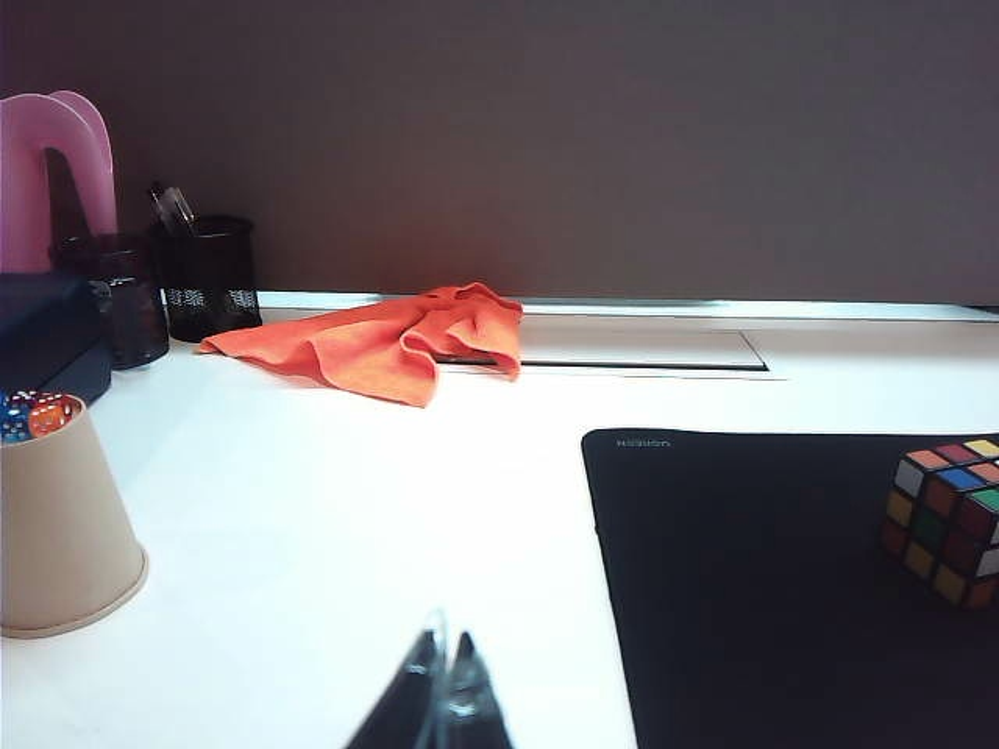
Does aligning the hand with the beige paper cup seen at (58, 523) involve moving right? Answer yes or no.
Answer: no
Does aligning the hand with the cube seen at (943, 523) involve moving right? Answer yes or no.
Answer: yes
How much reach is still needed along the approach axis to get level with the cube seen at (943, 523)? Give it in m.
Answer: ~0.205 metres
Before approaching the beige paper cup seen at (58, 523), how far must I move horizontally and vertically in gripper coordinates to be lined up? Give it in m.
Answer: left: 0.198 metres, down: 0.135 metres
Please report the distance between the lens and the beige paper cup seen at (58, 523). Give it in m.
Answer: ~0.322 metres
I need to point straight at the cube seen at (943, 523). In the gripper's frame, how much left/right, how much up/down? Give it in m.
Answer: right: 0.216 metres, down: 0.151 metres
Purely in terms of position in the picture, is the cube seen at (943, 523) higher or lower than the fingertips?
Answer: higher
